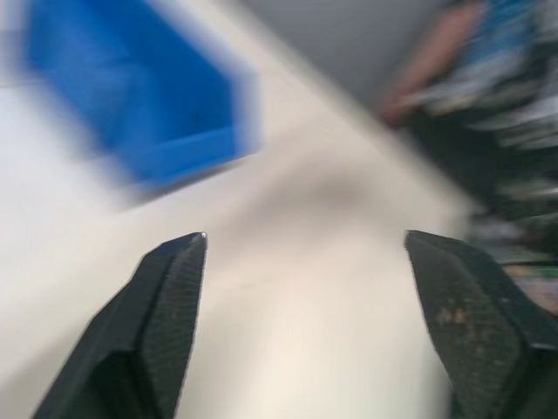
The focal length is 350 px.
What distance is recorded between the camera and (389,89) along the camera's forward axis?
0.878 metres

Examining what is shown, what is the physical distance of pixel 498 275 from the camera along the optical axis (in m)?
0.069

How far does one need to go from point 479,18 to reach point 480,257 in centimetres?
90.0

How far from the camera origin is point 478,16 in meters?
0.759

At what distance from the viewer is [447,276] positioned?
7.8 cm

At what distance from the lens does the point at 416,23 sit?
84.7 centimetres

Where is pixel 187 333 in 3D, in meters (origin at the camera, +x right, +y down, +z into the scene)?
(-0.021, 0.028, 0.079)

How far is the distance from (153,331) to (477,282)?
0.207ft

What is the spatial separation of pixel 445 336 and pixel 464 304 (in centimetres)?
1.1

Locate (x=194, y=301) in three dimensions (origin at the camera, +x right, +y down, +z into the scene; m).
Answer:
(-0.021, 0.023, 0.086)

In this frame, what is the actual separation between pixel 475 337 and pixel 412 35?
3.142ft

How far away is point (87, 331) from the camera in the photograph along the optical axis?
6.2 centimetres

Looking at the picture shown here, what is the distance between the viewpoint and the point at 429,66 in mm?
807

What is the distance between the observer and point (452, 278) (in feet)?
0.251

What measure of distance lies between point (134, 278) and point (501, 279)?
0.075 m

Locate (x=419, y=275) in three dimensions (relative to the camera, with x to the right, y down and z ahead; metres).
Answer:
(0.038, 0.018, 0.093)

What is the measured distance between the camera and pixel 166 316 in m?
0.068
